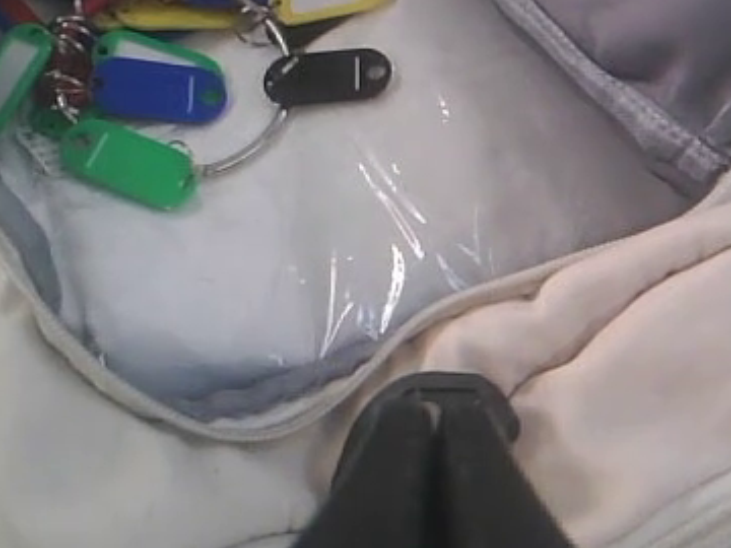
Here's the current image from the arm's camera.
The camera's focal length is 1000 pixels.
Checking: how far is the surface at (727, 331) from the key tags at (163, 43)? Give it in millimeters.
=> approx. 249 millimeters
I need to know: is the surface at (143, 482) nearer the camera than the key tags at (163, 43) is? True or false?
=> true
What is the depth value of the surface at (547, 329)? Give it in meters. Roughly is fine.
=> approx. 0.24 meters
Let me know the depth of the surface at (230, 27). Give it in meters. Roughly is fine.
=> approx. 0.39 meters
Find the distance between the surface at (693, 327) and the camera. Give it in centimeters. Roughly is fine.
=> approx. 22 centimeters
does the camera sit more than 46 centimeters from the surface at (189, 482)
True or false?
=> false
